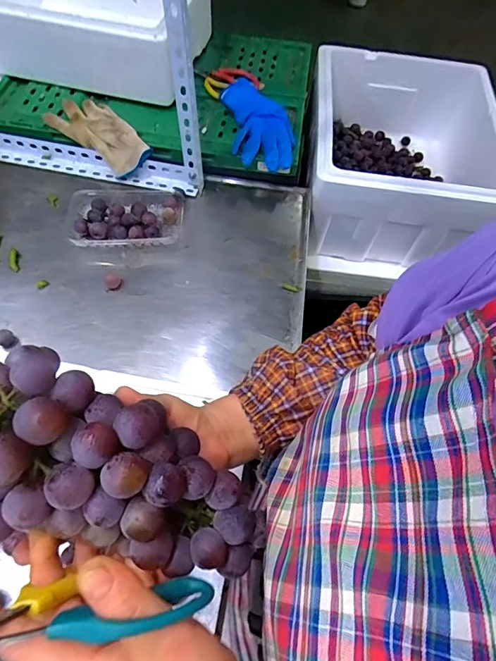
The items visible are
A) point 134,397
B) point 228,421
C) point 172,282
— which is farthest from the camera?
point 172,282

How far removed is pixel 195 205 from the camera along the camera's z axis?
0.713m

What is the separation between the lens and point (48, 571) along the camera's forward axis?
0.807 ft

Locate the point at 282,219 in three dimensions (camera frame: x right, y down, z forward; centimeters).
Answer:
(6.0, -19.2, 71.2)

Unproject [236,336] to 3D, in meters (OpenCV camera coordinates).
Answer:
(-0.017, 0.009, 0.601)

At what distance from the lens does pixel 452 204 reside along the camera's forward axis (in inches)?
27.60

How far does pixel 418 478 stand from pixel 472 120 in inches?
39.42

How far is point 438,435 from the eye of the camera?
8.02 inches

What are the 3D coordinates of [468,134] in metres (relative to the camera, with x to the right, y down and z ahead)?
(0.512, -0.453, 0.955)

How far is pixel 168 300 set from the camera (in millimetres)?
623

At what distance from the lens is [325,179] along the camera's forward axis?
693 mm

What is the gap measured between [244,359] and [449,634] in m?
0.428

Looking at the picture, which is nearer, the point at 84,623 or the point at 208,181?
the point at 84,623

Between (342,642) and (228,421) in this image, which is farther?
(228,421)

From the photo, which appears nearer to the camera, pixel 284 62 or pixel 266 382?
pixel 266 382

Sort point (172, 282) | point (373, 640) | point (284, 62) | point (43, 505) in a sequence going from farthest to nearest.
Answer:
point (284, 62) → point (172, 282) → point (43, 505) → point (373, 640)

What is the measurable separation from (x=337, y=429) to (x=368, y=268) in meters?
0.653

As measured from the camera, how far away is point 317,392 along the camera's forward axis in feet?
1.234

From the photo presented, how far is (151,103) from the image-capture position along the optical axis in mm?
753

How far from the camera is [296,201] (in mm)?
726

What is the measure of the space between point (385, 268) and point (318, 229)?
0.574ft

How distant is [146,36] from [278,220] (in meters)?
0.358

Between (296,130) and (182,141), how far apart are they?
8.81 inches
